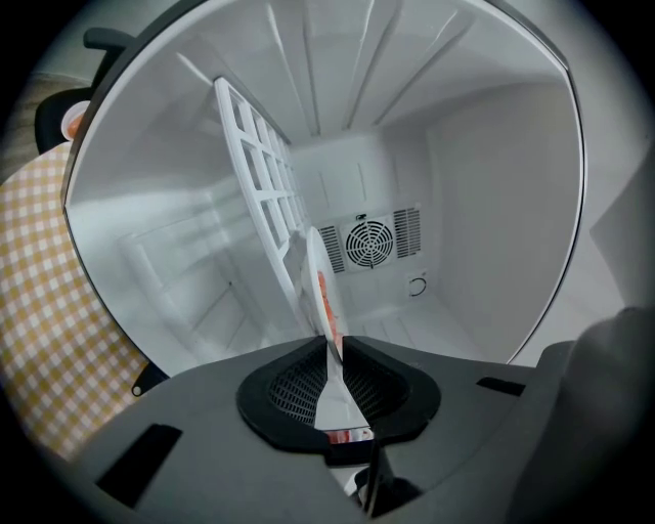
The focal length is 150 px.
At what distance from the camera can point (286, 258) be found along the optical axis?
4.31 inches

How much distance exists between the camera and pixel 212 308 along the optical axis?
0.193 metres

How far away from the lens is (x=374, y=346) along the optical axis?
0.284 feet

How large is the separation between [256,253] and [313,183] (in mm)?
153

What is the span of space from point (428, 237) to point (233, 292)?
1.200 ft

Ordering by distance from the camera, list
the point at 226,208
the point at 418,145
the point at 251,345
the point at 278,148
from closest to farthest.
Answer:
the point at 278,148 < the point at 418,145 < the point at 226,208 < the point at 251,345

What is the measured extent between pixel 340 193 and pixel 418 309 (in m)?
0.286

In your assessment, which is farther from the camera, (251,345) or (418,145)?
(251,345)

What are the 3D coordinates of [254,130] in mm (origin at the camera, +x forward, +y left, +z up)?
(76, 49, 84)

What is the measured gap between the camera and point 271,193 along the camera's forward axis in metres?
0.092

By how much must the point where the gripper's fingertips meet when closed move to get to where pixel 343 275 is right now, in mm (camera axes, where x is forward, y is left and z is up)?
(175, -15, 26)

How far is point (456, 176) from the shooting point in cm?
16.5

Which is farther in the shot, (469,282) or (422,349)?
(422,349)

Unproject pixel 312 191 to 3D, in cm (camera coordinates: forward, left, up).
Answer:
(22.0, 2.7, 10.4)

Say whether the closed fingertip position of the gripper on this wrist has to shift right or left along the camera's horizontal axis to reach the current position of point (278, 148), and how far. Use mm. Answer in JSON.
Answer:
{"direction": "left", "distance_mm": 60}

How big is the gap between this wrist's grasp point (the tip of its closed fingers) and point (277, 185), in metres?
0.123

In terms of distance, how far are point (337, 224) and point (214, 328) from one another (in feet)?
0.813

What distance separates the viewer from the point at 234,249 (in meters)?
0.252

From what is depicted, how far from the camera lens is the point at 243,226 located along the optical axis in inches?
9.34

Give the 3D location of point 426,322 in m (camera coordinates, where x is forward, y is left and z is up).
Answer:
(0.273, -0.194, -0.126)

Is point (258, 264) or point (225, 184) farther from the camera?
point (258, 264)

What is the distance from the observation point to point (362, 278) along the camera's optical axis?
0.947 ft

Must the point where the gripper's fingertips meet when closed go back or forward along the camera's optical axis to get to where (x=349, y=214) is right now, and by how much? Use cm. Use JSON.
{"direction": "forward", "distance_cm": 12.8}

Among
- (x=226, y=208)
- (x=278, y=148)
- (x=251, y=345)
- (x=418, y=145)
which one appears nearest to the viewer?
(x=278, y=148)

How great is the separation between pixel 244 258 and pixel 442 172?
0.362m

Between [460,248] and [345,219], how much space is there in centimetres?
19.2

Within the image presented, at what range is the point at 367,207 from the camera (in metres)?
0.233
